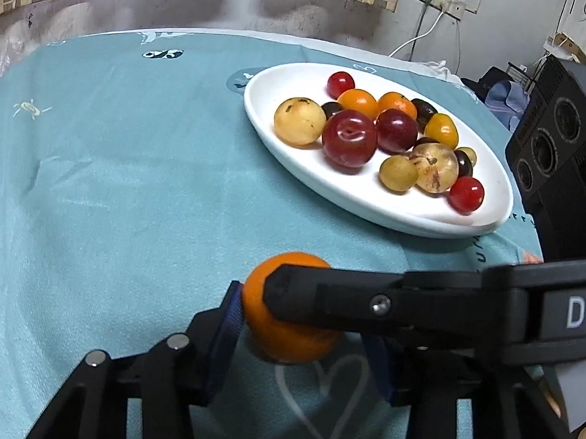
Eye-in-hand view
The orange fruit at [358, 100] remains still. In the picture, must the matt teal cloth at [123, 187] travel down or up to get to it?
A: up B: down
A: up
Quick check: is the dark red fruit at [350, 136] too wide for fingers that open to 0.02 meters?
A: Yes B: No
A: Yes
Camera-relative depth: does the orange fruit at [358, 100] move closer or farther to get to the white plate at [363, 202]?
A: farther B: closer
B: closer
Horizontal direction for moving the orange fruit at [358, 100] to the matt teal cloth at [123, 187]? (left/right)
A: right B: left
B: left
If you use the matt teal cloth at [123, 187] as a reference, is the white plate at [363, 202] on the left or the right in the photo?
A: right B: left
A: right
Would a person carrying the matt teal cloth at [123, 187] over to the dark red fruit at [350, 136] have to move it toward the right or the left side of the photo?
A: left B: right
B: right
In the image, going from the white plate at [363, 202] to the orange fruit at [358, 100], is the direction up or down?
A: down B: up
B: up
